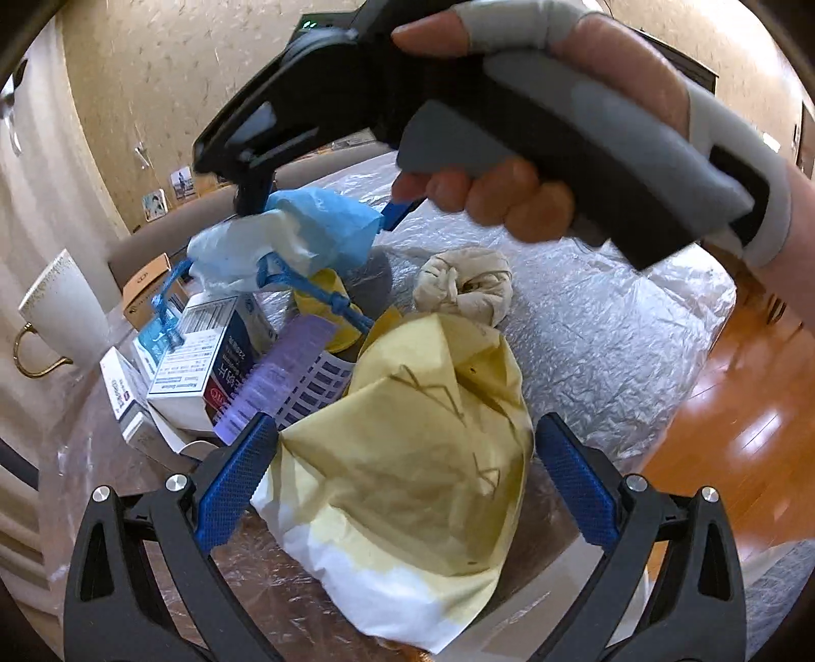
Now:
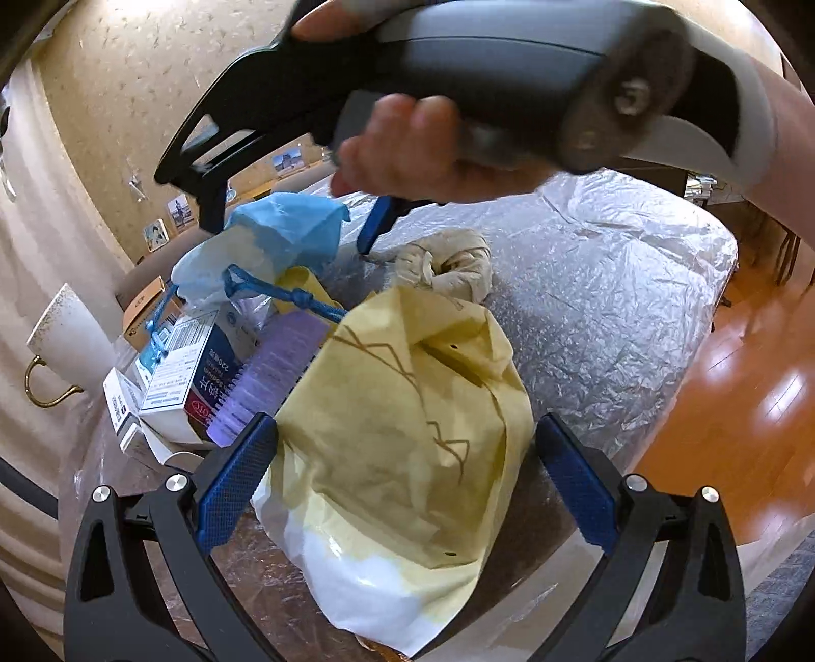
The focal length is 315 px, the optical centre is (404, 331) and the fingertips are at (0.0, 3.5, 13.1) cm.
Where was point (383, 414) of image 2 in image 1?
[435, 446]
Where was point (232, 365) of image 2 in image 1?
[247, 354]
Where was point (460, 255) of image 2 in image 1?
[484, 276]
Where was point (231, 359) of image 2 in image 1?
[247, 348]
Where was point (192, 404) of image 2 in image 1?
[210, 391]
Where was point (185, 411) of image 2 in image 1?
[204, 399]
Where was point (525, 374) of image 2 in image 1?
[535, 398]
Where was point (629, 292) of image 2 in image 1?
[634, 329]
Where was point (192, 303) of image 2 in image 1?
[205, 286]
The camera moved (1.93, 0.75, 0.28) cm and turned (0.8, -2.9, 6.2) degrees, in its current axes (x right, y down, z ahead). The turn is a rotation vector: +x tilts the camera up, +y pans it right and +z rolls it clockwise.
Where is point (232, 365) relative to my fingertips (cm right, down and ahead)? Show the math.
In image 1: (247, 354)
Lens distortion: too large to triangulate
Estimated depth ≈ 15.1 cm
Right of the camera ≈ -9.3 cm
Down from the camera ≈ 1.9 cm
From the fingertips = (right, down, depth) - fingertips = (-9.3, 1.9, 15.1) - (0.0, 3.5, 13.1) = (-9.3, -1.6, 2.0) cm
Between the fingers? no
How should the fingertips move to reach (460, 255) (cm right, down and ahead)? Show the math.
In image 1: (484, 276)
Lens distortion: small
Without the rotation = (484, 276) rotated by (-0.8, 2.9, -6.2) degrees = (495, 271)
Disparity in x = 495 - 460 = 35 px
Pixels from centre = 495 - 404 = 91 px
Depth = (focal length × move right - pixels from centre × move ahead) / disparity = (315 × 1.93 - 91 × 0.28) / 35 = (607.95 - 25.48) / 35 = 582.47 / 35 = 16.6 cm
Right of the camera = (x - centre x) × depth / focal length = (460 - 404) × 16.6 / 315 = 3.0 cm
Down from the camera = (y - centre y) × depth / focal length = (255 - 331) × 16.6 / 315 = -4.0 cm
From the fingertips = (right, down, depth) - fingertips = (3.0, -4.0, 16.6) - (0.0, 3.5, 13.1) = (3.0, -7.5, 3.5) cm
Between the fingers? no
